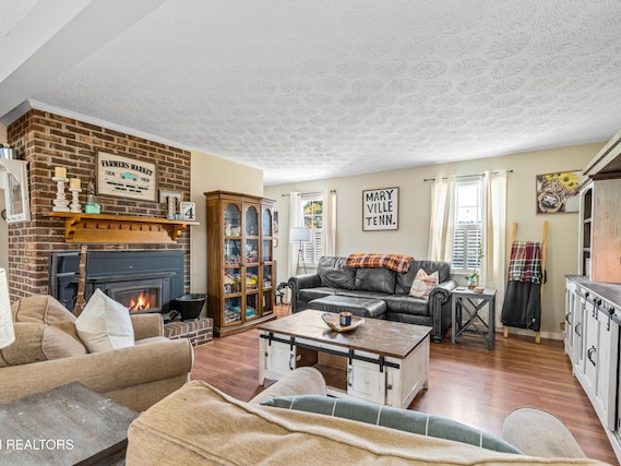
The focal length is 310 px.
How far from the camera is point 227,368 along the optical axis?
2.94 m

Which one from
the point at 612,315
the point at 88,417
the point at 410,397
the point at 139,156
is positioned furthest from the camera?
the point at 139,156

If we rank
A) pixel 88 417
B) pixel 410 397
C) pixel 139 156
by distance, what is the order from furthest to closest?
pixel 139 156 → pixel 410 397 → pixel 88 417

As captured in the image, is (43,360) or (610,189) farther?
(610,189)

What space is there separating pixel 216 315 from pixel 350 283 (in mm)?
1994

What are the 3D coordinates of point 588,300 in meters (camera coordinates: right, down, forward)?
(2.09, 0.51, 2.25)

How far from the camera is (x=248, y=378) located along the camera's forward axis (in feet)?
8.95

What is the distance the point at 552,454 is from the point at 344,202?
484 cm

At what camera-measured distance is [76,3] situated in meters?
1.45

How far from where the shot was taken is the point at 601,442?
71.5 inches

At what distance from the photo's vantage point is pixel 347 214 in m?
5.42

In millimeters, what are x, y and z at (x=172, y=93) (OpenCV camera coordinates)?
(-1078, -1101, 2519)

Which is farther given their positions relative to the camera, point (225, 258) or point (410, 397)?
point (225, 258)

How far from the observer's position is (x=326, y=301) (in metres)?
3.79

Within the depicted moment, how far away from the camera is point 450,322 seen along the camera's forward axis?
13.0 ft

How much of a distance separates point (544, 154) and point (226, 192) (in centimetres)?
403

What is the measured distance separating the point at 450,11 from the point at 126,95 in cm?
242

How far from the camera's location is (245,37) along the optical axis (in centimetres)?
179

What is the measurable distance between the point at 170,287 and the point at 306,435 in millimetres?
3619

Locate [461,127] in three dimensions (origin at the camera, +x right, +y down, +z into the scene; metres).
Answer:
(1.51, -1.06, 3.07)

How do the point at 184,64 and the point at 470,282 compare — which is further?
the point at 470,282

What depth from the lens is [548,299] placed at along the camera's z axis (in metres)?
3.77

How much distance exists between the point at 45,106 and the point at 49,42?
153 centimetres
